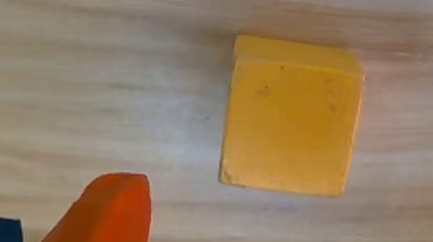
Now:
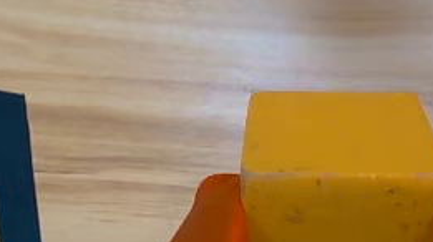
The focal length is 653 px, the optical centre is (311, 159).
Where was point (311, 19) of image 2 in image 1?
hidden
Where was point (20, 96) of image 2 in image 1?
[15, 222]
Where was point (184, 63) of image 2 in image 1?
[201, 183]
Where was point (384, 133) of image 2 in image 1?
out of view
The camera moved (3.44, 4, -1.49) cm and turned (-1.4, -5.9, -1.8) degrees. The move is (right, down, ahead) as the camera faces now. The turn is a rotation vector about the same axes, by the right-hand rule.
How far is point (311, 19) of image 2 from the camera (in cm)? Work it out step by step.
In image 1: hidden, so can't triangulate
Depth ≈ 24.8 cm
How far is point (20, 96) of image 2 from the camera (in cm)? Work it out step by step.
In image 1: (15, 222)
Lens distortion: small
Corrected for the turn = (15, 222) rotated by (1.4, 5.9, 1.8) degrees = (92, 196)
Parallax in y = 196 − 96 = 100 px
Pixels from centre = 196 − 159 = 37 px
Depth = (focal length × move down − pixels from centre × move ahead) / parallax = (653 × 4 − 37 × (-1.49)) / 100 = (2612 − (-55.13)) / 100 = 2667.13 / 100 = 26.7 cm
